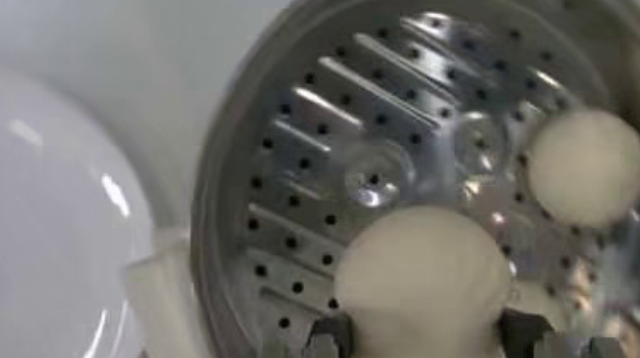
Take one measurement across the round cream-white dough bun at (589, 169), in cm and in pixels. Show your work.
Physical size ≈ 7.4 cm
Edge pixels: (589, 110), (589, 226)
Apparent size = 226 - 110 = 116 px
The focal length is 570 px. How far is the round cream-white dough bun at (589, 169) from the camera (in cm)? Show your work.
Distance from the camera = focal length × physical size / apparent size = 570 × 7.4 / 116 = 36.4 cm
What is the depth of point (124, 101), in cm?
44.2
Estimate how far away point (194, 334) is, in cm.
27.8
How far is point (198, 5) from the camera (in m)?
0.451
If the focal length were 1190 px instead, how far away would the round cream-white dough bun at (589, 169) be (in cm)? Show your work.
Distance from the camera = focal length × physical size / apparent size = 1190 × 7.4 / 116 = 75.9 cm
